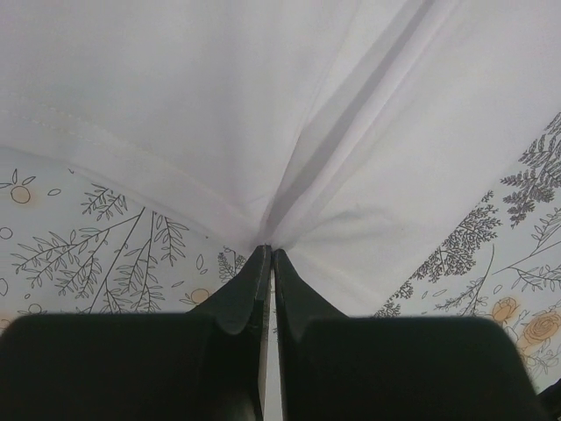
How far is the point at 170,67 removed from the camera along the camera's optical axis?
0.14 metres

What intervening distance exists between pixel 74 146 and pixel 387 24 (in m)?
0.14

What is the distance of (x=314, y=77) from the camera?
0.14 metres

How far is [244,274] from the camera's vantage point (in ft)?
0.36

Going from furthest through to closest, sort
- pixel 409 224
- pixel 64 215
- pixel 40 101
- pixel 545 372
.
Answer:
1. pixel 545 372
2. pixel 409 224
3. pixel 64 215
4. pixel 40 101

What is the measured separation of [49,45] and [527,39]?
20.0 centimetres

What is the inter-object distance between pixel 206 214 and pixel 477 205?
144 mm

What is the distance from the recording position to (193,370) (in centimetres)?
3.1

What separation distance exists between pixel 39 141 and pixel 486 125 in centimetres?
20.5

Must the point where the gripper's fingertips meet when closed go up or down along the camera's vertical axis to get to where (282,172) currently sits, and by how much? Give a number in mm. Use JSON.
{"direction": "up", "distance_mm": 37}

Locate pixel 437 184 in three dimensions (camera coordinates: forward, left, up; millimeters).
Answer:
(175, -84, 15)

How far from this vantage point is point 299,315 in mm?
77

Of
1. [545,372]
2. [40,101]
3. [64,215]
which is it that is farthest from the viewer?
[545,372]

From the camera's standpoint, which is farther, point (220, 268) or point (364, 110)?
point (220, 268)

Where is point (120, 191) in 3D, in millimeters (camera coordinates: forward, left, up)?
(158, 71, 10)

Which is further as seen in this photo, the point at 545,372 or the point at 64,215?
the point at 545,372

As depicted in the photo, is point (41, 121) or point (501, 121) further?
point (501, 121)

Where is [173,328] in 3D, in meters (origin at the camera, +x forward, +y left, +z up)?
(0.033, 0.010, -0.011)

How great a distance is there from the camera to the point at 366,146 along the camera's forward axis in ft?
0.53

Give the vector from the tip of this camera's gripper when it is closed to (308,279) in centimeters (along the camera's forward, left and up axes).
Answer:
(3.9, -2.1, -1.8)

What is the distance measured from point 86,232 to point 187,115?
7.6 cm

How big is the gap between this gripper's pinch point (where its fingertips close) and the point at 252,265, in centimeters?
3.1

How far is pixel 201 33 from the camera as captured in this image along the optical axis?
13.4 centimetres

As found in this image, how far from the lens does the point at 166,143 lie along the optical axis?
15.1 cm

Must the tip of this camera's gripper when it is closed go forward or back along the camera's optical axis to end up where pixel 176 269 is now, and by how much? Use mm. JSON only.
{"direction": "forward", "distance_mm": 30}

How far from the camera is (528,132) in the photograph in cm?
17.0

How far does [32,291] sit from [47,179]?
0.209 ft
